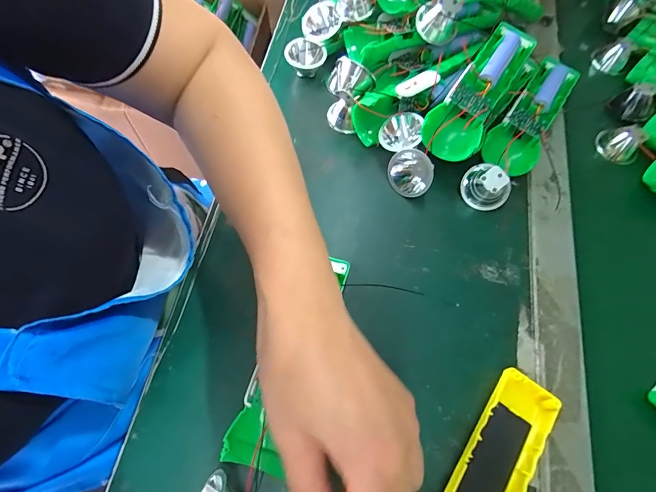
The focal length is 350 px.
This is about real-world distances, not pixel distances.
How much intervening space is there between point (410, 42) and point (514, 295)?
266mm

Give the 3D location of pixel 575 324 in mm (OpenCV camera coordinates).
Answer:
(209, 67, 297)

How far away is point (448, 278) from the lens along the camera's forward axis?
0.31m

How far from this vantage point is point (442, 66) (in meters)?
0.35

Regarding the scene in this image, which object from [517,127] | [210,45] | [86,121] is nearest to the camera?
[86,121]

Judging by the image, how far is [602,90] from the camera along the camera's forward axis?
42.3 centimetres

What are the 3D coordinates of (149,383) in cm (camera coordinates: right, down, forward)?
(-13.7, 10.6, 26.9)

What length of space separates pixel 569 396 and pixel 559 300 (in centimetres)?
7.7

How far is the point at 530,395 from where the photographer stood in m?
0.26

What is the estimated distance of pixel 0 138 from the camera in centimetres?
14.9

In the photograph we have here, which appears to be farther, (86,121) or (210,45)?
(210,45)

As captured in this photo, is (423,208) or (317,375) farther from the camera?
(423,208)

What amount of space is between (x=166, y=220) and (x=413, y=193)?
0.22 metres

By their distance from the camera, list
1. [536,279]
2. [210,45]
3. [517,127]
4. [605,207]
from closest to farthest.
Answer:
1. [210,45]
2. [536,279]
3. [517,127]
4. [605,207]

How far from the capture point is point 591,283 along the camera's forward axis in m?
0.40

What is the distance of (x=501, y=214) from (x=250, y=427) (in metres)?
0.29

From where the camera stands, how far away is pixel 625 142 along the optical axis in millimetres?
359

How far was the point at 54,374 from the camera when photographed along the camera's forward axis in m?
0.17

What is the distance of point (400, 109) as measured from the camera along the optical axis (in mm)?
346

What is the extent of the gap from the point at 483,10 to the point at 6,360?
48.2cm

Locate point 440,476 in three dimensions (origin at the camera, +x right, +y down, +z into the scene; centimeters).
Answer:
(8.0, 16.4, 25.0)

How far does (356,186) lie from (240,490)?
268 mm

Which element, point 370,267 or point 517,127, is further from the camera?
point 517,127
